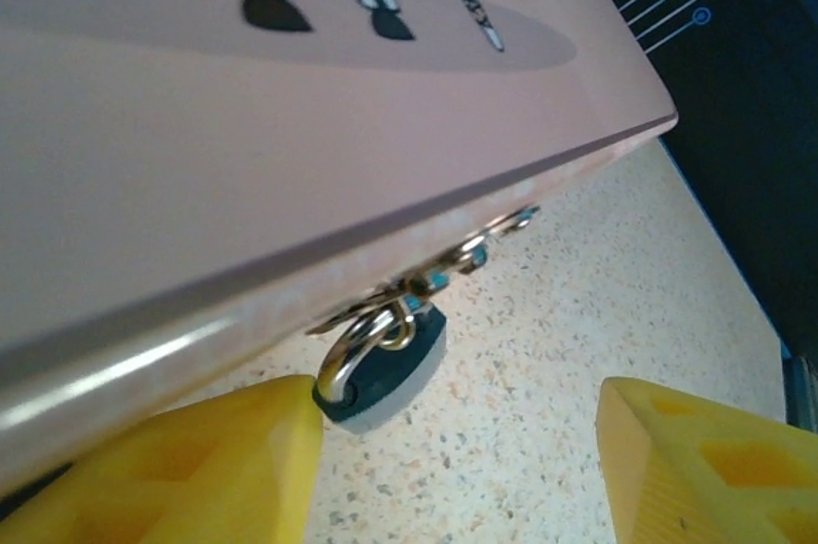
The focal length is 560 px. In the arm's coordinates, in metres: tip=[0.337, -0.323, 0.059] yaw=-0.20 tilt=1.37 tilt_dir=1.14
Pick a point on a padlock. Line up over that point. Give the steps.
Padlock: pixel (378, 356)
Where the gripper would land: (297, 472)
Error right in the picture: about -0.014 m (measured in the arm's xy plane; from this camera angle, the point appears right of the landing spot)
Error up in the picture: about 0.005 m
Picture right, in the arm's axes = (cos(yaw), sin(yaw)) = (cos(-0.20), sin(-0.20)) = (0.980, -0.199)
Picture up, in the arm's axes = (-sin(yaw), cos(yaw)) = (0.199, 0.980)
Move = error right * picture right + error up * picture up = -0.014 * (0.980, -0.199) + 0.005 * (0.199, 0.980) = (-0.013, 0.008) m
Goal = tip + move = (0.337, -0.323) + (-0.013, 0.008) = (0.324, -0.315) m
Distance to move = sqrt((-0.013)^2 + 0.008^2) = 0.015 m
Already lined up (within 0.02 m)? 0.015 < 0.02, so yes
